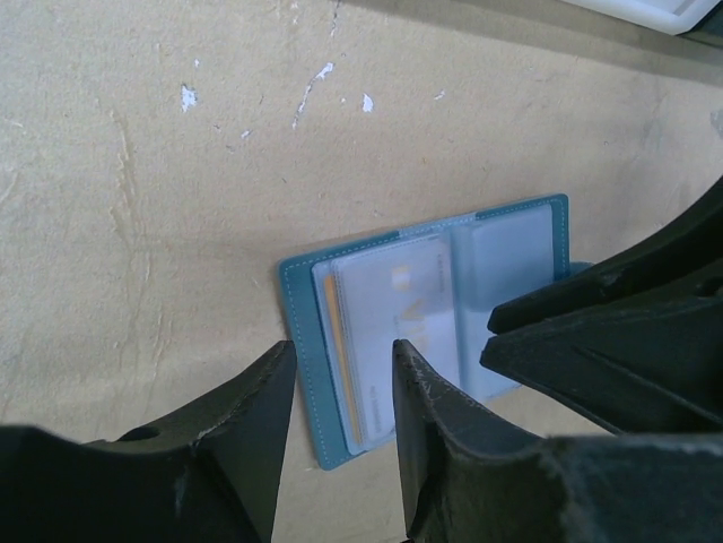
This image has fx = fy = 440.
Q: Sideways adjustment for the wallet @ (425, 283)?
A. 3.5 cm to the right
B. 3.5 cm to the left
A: A
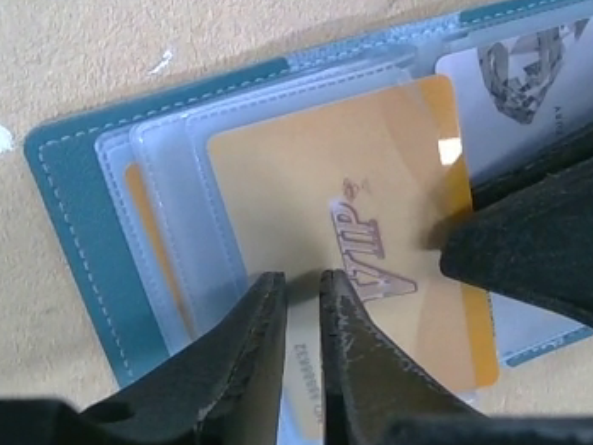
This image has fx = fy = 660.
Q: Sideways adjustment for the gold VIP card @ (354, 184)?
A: 1.2 cm to the right.
